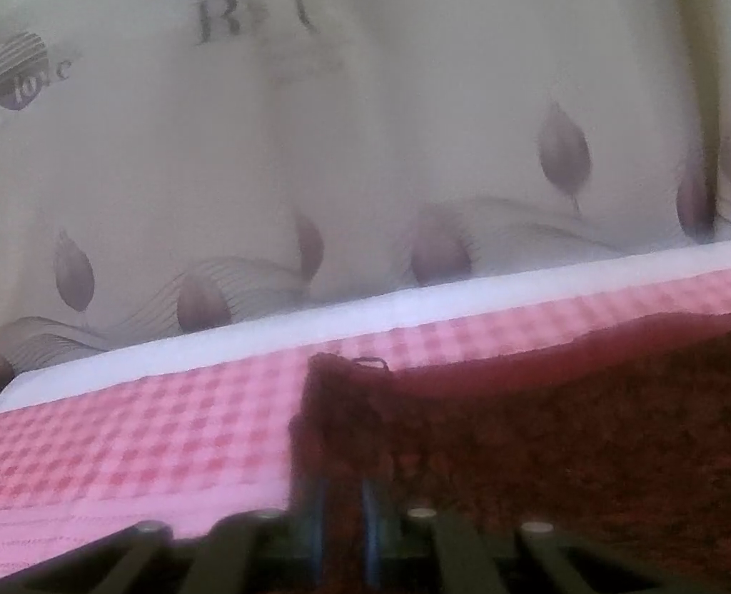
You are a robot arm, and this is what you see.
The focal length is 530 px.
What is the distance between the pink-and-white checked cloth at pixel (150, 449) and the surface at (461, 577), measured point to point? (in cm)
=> About 33.1 cm apart.
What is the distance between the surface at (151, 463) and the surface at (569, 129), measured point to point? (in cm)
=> About 44.4 cm apart.
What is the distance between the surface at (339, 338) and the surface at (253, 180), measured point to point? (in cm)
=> About 15.9 cm apart.
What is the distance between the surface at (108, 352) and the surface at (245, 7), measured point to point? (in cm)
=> About 37.1 cm apart.
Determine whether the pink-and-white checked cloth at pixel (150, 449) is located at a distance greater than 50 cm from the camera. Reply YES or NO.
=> NO
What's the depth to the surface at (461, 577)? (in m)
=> Approximately 0.070 m.
